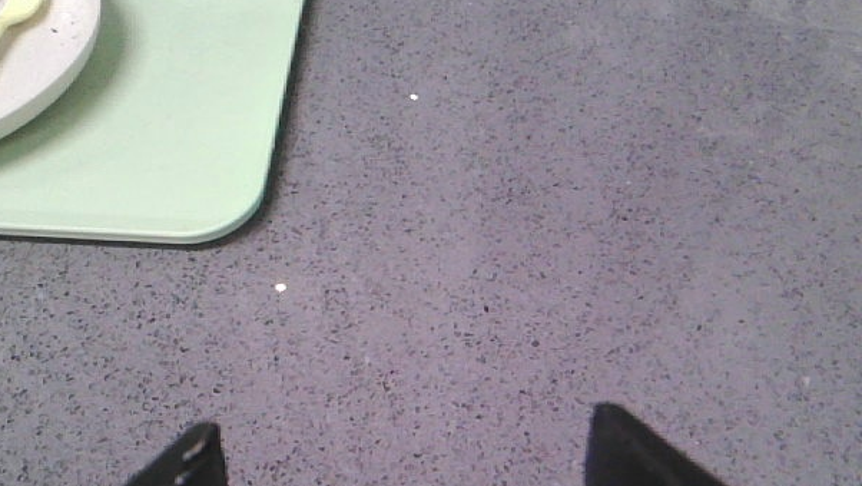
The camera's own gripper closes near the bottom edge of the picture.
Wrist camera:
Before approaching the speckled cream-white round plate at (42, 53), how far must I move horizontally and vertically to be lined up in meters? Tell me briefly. About 0.211 m to the left and 0.045 m up.
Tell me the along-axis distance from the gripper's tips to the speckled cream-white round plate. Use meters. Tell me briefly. Approx. 0.328 m.
